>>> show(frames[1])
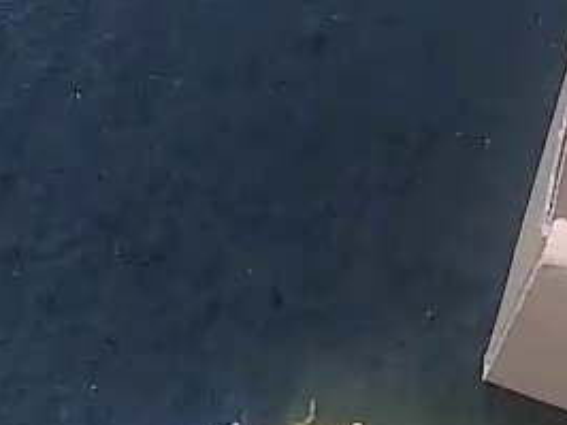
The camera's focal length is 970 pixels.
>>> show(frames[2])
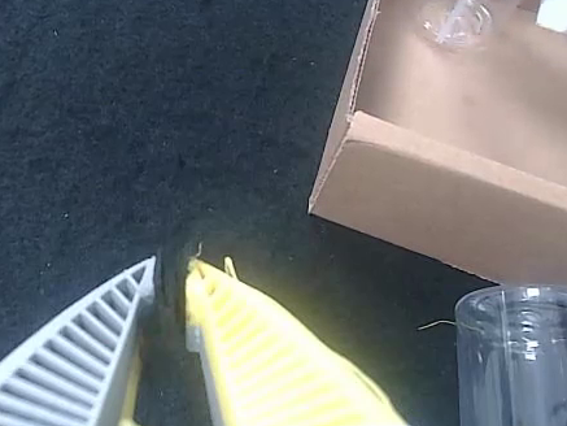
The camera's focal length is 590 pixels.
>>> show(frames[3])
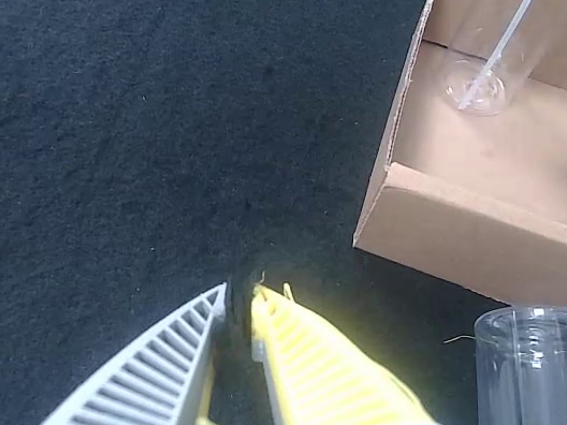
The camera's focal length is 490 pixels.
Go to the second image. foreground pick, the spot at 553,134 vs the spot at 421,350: The spot at 421,350
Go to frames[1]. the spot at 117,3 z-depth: 10.8 inches
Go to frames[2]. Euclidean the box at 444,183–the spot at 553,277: 2.1 inches
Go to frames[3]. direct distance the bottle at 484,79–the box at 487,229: 4.7 inches
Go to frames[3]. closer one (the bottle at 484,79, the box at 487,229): The box
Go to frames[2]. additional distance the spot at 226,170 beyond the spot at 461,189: 1.7 inches
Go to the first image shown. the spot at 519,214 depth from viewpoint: 9.4 inches
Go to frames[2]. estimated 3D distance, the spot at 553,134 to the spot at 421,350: 4.5 inches
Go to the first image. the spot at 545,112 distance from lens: 10.2 inches
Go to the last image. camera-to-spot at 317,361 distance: 3.9 inches
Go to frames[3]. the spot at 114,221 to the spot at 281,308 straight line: 4.3 inches
